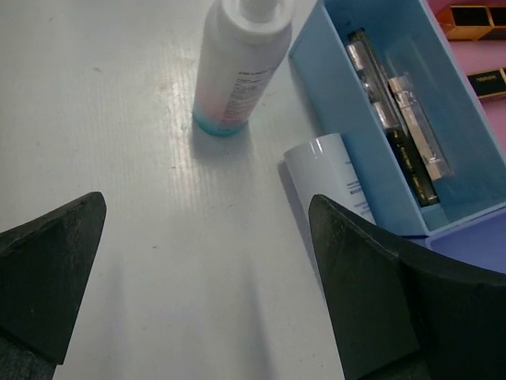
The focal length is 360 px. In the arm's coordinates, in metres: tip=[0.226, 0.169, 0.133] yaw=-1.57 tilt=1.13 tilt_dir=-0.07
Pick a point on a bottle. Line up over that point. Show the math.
Bottle: at (246, 33)
Where the gripper would land: (189, 223)
Gap right in the picture ≈ 0.016 m
Gap up in the picture ≈ 0.072 m
Picture right, in the arm's axes = (cos(yaw), sin(yaw)) = (cos(-1.57), sin(-1.57)) = (0.001, -1.000)
Picture up, in the arm's axes = (-sin(yaw), cos(yaw)) = (1.000, 0.001)
Move = gap right × picture right + gap up × picture up = 0.016 × (0.001, -1.000) + 0.072 × (1.000, 0.001) = (0.072, -0.016) m
New position = tip + move = (0.226, 0.169) + (0.072, -0.016) = (0.298, 0.153) m
Length of the move = √(0.072² + (-0.016)²) = 0.074 m
Already lined up (within 0.02 m)? 0.074 ≥ 0.02, so no
